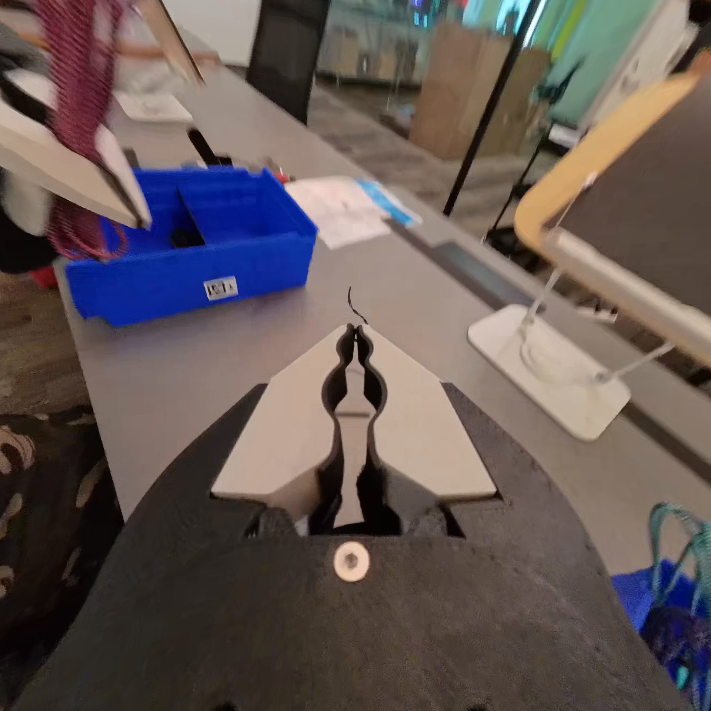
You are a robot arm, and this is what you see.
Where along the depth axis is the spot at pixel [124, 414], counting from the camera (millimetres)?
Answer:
Approximately 313 millimetres.
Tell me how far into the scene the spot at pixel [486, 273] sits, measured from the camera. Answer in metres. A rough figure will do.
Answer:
0.62 metres or so.
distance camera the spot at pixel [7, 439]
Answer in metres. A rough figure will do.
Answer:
Estimated at 0.32 metres.
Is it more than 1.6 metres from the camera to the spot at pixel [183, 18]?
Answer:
Yes.
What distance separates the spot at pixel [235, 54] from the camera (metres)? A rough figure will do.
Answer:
Around 3.92 metres.
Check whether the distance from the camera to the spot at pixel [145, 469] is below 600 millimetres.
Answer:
Yes.
